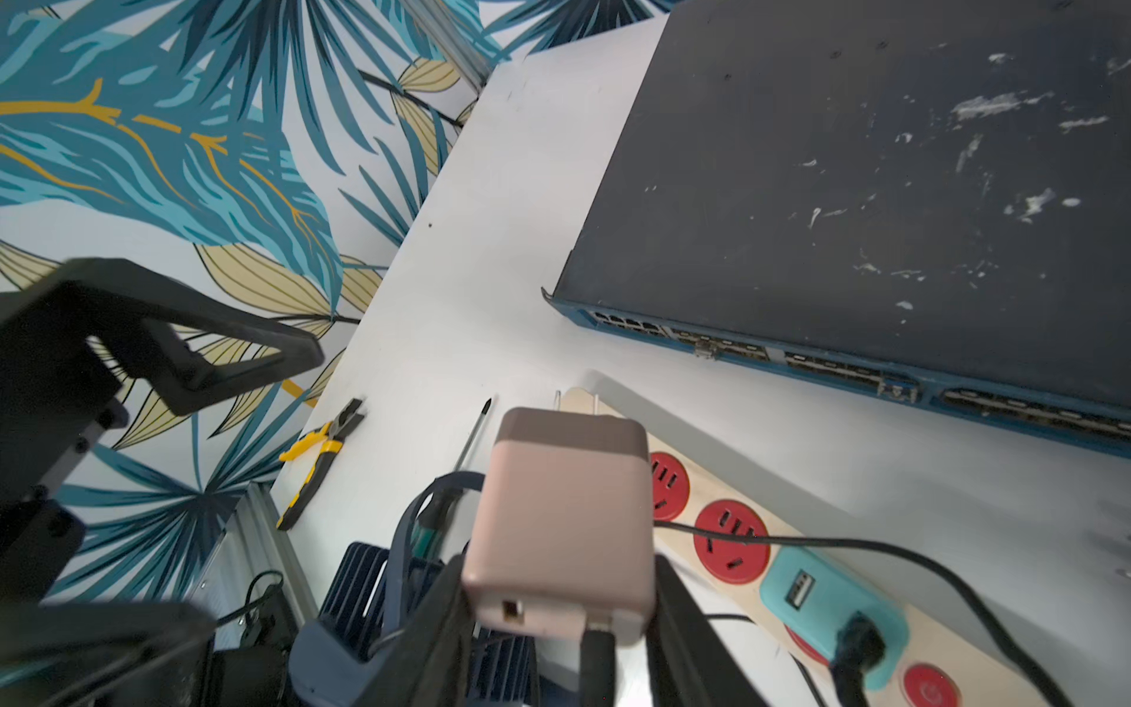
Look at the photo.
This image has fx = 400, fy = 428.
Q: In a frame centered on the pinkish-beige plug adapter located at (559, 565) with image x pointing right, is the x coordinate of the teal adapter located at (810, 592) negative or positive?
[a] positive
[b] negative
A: [a] positive
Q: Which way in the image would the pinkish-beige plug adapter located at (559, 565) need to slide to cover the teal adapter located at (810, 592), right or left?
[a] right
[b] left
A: [a] right
